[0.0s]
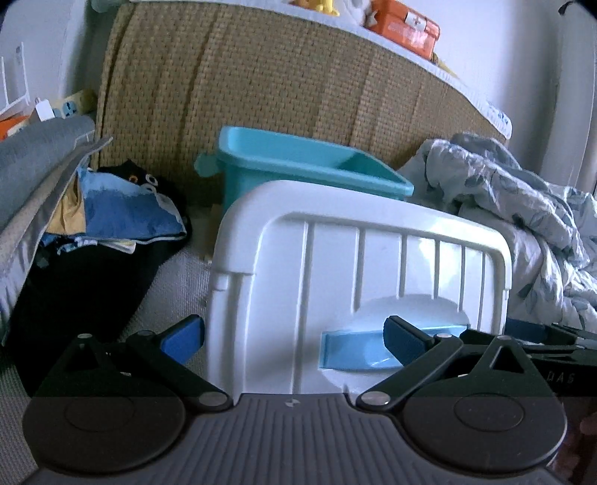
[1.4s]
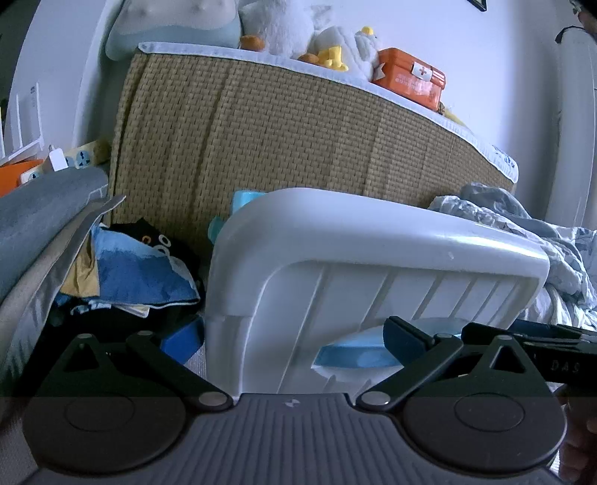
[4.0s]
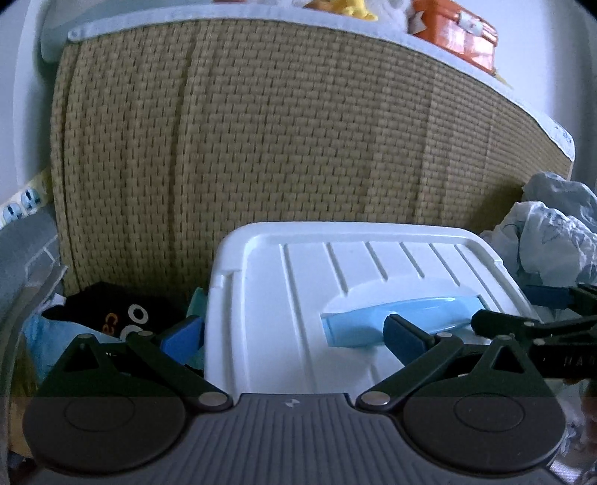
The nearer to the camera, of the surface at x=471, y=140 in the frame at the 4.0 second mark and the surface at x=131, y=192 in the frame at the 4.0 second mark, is the surface at x=131, y=192 in the frame at the 4.0 second mark.
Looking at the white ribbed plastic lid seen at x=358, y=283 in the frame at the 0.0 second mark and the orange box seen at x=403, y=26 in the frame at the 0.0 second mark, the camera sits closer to the white ribbed plastic lid.
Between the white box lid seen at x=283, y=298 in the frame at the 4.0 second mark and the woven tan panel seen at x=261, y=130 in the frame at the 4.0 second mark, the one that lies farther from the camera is the woven tan panel.
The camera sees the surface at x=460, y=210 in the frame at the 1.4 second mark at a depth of 44.5 centimetres.
